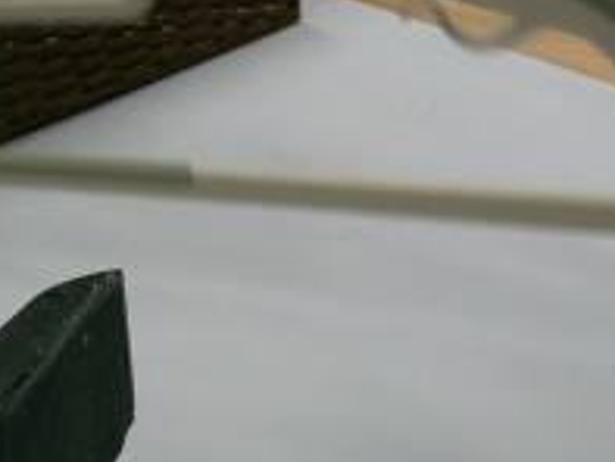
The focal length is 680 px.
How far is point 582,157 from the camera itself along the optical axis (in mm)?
381

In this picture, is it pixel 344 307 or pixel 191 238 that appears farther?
pixel 191 238

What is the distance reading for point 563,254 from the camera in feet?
1.050

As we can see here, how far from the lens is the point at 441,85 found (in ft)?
1.507

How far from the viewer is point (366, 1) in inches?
23.99

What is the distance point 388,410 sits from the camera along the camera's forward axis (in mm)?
258

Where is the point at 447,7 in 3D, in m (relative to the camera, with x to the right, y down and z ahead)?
(0.123, -0.194, 0.598)

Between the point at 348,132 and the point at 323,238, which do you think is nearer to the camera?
the point at 323,238

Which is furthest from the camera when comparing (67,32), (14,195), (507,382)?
(67,32)

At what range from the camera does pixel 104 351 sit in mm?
89

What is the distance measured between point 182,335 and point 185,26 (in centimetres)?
27.1

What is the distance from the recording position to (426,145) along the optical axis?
0.404 metres

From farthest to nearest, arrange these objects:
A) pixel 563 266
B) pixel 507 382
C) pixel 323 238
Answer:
pixel 323 238 → pixel 563 266 → pixel 507 382

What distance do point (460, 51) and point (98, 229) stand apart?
290 millimetres

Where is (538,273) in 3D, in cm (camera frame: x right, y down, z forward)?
(10.7, 2.0, 31.1)

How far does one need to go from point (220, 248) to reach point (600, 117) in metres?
0.247

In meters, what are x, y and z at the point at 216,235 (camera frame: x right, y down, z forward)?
(-0.046, 0.003, 0.351)

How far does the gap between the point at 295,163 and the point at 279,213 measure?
0.047 metres

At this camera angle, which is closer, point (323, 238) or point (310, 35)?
point (323, 238)

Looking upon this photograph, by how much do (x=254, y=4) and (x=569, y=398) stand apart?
380 mm

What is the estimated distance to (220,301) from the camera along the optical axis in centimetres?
31.3

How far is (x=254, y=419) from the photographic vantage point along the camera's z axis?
0.259 m

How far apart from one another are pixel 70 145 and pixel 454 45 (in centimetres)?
28.1
